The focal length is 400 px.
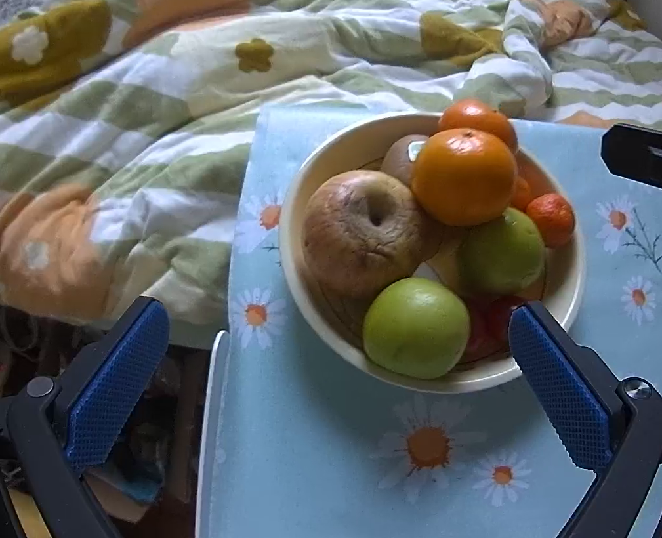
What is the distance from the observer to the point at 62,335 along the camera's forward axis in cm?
65.1

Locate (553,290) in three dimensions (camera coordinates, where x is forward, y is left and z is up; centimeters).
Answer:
(23.8, -14.5, -2.0)

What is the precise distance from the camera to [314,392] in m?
0.231

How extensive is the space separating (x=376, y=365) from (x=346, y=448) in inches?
2.28

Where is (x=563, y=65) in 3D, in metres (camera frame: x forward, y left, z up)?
(0.670, -0.497, 0.404)

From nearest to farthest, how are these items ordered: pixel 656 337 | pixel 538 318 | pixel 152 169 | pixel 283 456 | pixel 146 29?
pixel 538 318
pixel 283 456
pixel 656 337
pixel 152 169
pixel 146 29

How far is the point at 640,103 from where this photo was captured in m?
0.574

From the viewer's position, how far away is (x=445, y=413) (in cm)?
22.5

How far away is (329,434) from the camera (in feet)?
0.723

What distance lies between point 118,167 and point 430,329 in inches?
21.22

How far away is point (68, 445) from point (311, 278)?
0.185 m

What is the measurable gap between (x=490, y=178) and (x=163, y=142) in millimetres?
505

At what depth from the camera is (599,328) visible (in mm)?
243

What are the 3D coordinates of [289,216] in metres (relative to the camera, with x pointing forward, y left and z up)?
(0.241, 0.025, 0.031)

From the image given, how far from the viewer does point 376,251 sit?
0.199 meters

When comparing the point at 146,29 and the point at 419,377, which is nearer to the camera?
the point at 419,377

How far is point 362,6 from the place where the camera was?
2.142 feet

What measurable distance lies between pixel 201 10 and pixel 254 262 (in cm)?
61.9

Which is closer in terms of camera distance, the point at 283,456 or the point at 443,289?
the point at 443,289

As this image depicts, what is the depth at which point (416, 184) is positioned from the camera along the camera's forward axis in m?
0.211

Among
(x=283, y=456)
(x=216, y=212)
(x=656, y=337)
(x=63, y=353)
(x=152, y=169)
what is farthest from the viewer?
(x=63, y=353)

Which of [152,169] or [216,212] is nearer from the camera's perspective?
[216,212]

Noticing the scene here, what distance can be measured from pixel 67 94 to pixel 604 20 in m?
1.255
